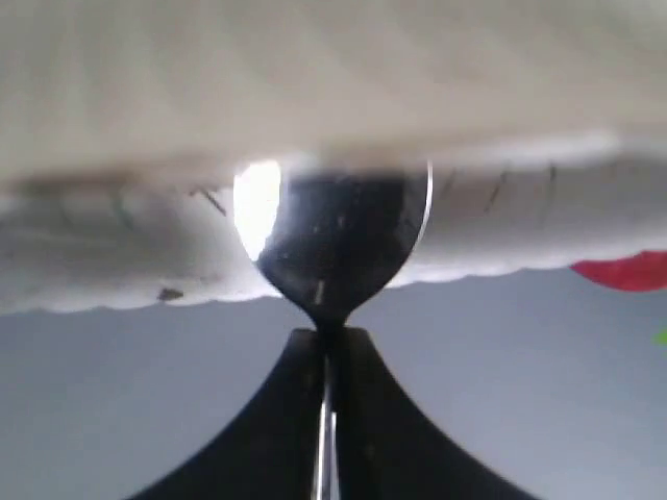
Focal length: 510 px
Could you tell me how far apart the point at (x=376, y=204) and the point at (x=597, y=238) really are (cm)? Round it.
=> It comes to 5 cm.
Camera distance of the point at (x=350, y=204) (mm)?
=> I'd estimate 106 mm.
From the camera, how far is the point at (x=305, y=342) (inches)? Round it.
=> It's about 4 in away.
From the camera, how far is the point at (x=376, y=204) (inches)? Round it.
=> Close to 4 in.
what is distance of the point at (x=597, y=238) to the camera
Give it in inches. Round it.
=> It's roughly 4 in from the lens.
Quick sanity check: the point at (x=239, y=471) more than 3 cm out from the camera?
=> yes
